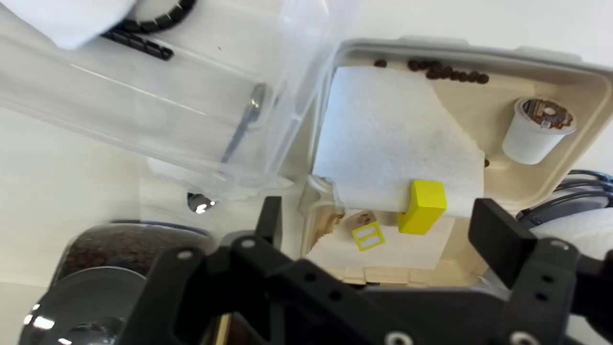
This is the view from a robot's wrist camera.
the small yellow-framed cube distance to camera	42 cm
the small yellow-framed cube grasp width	3 cm
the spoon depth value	34 cm
